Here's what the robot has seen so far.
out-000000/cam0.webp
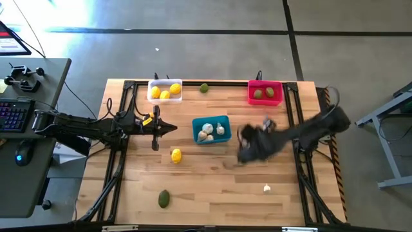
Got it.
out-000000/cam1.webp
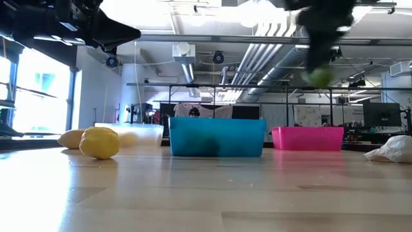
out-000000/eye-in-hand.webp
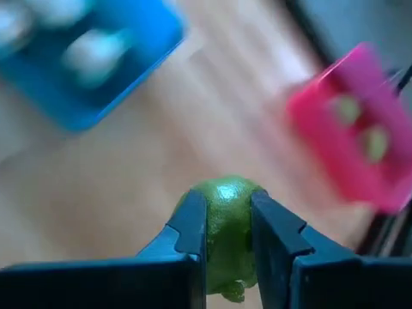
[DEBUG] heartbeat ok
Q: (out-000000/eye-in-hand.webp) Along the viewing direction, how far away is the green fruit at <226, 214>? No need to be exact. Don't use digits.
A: ten centimetres
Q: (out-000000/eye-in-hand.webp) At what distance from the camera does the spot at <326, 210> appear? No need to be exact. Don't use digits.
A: thirty-six centimetres
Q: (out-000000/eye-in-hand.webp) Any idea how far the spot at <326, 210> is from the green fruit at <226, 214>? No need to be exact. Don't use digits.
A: thirty-one centimetres
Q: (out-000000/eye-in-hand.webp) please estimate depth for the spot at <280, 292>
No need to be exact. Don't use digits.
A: seven centimetres
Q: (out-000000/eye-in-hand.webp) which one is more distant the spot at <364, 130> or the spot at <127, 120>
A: the spot at <364, 130>
